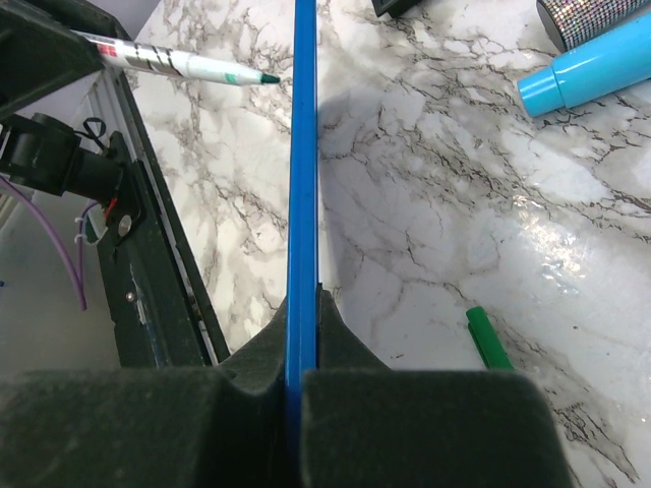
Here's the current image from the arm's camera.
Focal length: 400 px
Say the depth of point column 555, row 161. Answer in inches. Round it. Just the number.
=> 10
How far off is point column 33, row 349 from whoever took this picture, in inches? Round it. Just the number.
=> 24
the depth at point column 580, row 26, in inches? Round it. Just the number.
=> 9
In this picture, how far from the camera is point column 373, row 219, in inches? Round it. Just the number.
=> 12
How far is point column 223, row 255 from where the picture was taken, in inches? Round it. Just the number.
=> 16
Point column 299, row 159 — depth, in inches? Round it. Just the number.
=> 4
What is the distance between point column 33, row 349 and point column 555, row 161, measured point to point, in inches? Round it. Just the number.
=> 29
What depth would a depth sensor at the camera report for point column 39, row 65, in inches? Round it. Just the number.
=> 6
